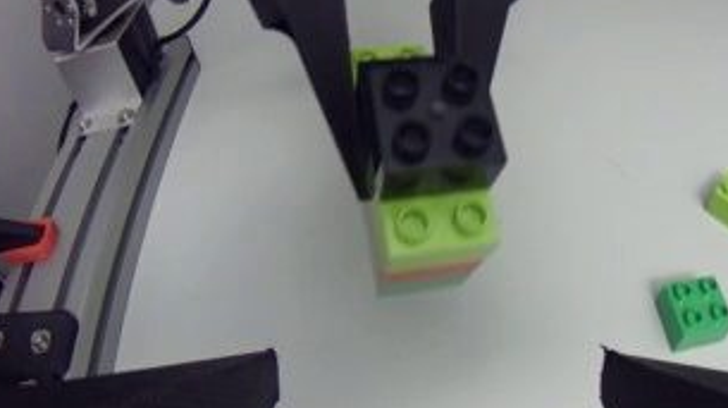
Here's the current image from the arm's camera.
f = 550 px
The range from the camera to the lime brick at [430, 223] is 0.14 m.
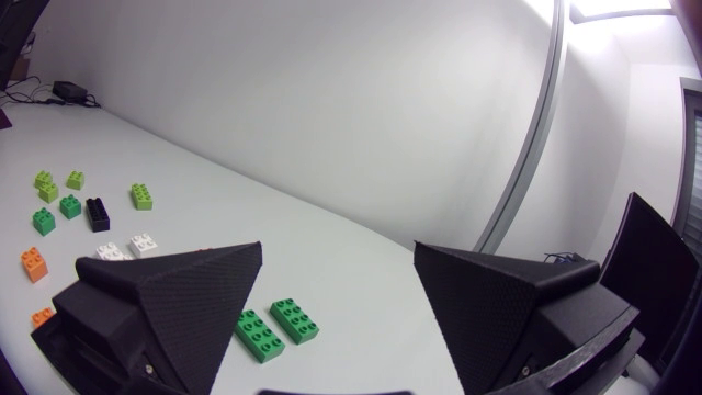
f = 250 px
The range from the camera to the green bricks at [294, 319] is 0.27 m.
